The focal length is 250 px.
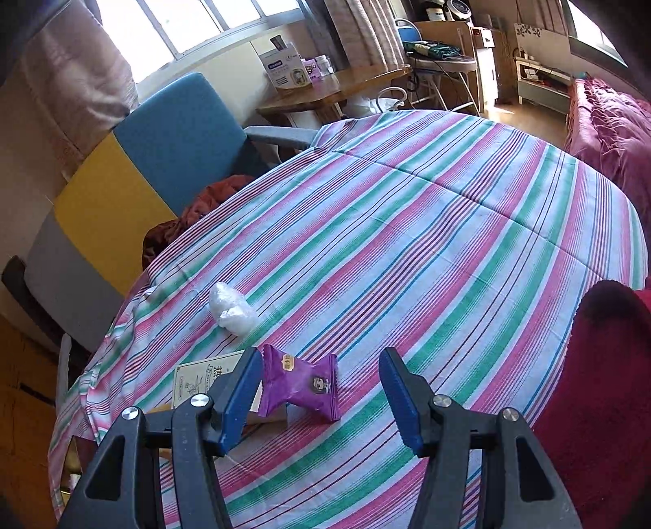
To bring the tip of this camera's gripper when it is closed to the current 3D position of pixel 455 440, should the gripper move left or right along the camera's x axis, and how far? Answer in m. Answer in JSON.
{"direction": "right", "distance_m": 0.038}

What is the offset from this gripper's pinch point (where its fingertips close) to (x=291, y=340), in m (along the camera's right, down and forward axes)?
(-0.028, 0.017, 0.105)

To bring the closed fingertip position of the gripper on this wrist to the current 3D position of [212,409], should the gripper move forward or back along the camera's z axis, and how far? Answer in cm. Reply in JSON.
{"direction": "back", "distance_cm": 6.0}

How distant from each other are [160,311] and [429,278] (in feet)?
1.23

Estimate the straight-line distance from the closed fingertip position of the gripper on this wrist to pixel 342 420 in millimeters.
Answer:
85

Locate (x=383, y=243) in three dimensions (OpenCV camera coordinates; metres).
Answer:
(0.067, -0.044, 0.258)

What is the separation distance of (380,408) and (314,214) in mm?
251

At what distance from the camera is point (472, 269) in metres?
0.20

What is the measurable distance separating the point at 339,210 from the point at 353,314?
150 millimetres

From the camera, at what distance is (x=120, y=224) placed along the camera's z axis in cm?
64.6

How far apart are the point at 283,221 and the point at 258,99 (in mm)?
1007

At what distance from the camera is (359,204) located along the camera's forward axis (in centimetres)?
30.6

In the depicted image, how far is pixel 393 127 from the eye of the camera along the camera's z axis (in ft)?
1.32

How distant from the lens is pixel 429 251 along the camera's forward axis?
231 millimetres

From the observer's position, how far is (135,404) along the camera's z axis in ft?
0.82

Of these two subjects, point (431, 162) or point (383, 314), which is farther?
point (431, 162)

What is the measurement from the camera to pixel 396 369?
0.10m

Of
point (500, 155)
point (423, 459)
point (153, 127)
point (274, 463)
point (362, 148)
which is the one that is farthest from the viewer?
point (153, 127)

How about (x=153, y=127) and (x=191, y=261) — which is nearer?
(x=191, y=261)

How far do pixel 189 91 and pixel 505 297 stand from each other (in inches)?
39.58

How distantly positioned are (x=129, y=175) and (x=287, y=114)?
0.76 m

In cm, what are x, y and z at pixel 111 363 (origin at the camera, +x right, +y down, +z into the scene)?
(-37.5, 14.3, 31.7)

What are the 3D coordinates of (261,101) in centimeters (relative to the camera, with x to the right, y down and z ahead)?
(-27.7, -87.3, 93.8)

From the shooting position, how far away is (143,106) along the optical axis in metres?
0.53

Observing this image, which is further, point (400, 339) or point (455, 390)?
point (400, 339)

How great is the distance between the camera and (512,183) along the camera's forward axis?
234mm

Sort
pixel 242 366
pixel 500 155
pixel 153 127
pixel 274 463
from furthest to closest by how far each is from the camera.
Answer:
pixel 153 127, pixel 500 155, pixel 274 463, pixel 242 366
